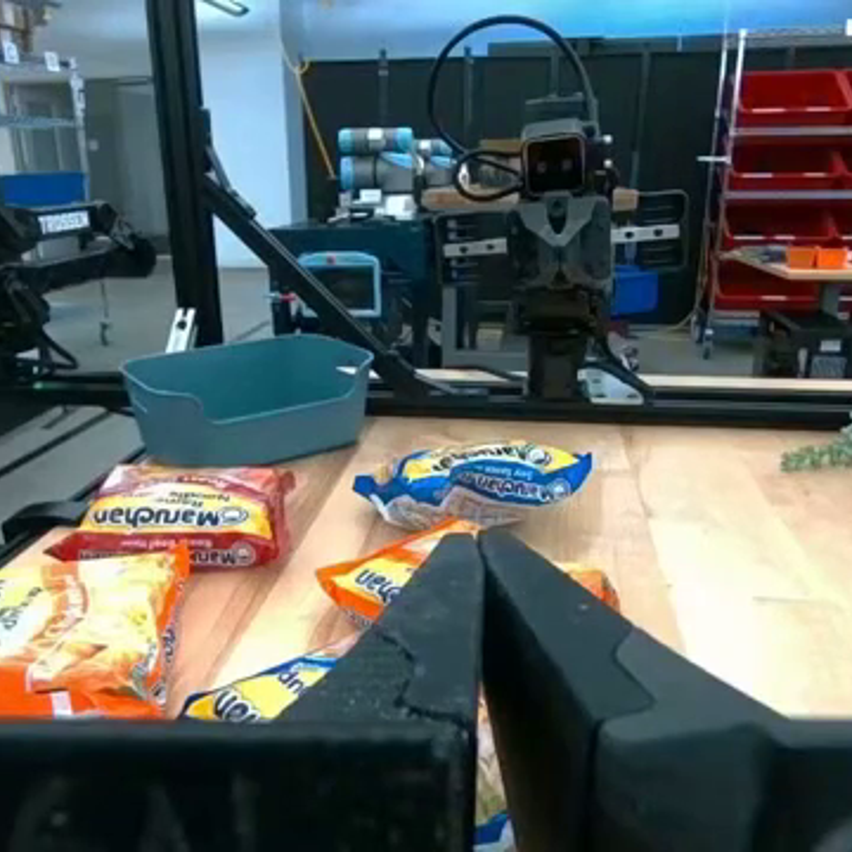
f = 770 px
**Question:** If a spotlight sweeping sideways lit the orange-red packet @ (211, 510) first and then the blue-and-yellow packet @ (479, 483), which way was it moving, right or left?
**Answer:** right

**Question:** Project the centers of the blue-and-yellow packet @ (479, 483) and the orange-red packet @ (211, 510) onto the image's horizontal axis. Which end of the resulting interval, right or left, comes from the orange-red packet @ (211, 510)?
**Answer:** left

